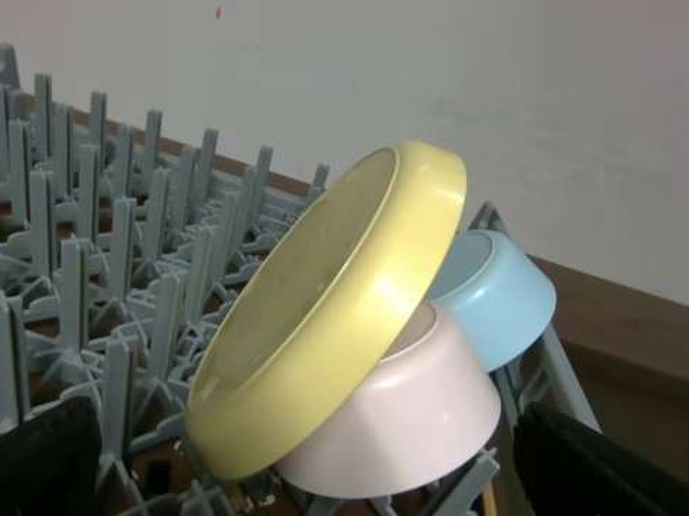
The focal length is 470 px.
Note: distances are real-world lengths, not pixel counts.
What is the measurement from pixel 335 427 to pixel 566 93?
1.661ft

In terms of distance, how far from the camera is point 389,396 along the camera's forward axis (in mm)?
189

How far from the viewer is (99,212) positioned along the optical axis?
383 mm

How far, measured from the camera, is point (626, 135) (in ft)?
1.848

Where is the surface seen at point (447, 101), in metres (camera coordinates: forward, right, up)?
(0.556, 0.119, 0.184)

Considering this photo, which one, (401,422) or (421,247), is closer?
(421,247)

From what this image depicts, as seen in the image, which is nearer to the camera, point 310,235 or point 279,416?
point 279,416

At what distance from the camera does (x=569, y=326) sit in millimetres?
514

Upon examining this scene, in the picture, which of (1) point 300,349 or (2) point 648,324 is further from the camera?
(2) point 648,324

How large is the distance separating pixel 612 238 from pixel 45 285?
0.639m

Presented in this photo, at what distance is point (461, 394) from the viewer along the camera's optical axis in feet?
0.662

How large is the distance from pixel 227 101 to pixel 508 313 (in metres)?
0.443

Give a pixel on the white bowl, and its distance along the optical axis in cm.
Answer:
[405,416], 18.9 cm

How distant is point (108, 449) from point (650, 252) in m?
0.668

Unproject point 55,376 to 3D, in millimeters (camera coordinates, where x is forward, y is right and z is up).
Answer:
(250, -163, -67)

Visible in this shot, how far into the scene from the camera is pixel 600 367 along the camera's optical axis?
460mm

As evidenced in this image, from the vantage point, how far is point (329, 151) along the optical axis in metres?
0.594

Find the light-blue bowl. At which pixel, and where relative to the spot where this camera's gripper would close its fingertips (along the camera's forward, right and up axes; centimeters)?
[500, 293], offset (18.2, 9.8, 1.4)

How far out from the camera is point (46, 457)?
0.073 meters
